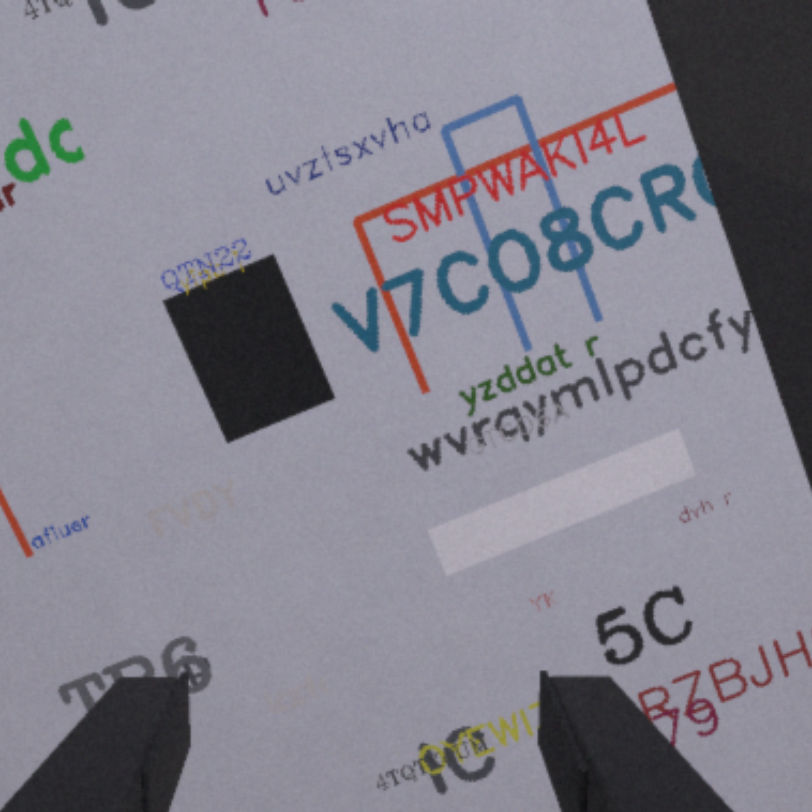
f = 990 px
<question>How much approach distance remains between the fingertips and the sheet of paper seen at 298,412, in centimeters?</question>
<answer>roughly 9.1 cm</answer>
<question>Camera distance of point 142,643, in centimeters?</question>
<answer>roughly 20.4 cm</answer>
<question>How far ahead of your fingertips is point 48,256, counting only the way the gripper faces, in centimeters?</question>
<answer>roughly 8.9 cm</answer>
